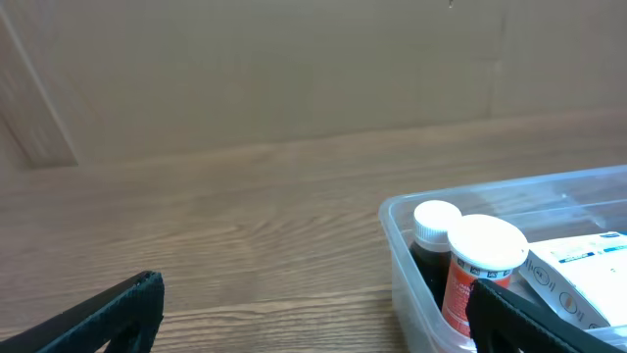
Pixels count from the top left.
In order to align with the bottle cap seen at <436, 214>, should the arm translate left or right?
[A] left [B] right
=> [B]
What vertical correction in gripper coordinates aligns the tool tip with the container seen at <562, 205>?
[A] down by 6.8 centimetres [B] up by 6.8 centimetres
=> [A]
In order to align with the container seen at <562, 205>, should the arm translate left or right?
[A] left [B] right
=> [B]
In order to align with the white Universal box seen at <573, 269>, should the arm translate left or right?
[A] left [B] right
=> [B]
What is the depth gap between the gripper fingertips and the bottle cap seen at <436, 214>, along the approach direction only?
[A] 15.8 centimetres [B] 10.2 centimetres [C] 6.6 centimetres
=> [B]
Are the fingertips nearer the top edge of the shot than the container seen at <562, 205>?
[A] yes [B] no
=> [B]
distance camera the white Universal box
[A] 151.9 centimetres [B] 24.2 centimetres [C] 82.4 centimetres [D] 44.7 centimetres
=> [B]
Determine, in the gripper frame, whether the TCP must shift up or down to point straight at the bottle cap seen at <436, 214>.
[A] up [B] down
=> [B]
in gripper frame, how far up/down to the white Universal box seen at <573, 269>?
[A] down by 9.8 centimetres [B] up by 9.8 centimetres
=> [A]
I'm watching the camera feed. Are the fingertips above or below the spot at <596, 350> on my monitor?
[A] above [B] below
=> [A]
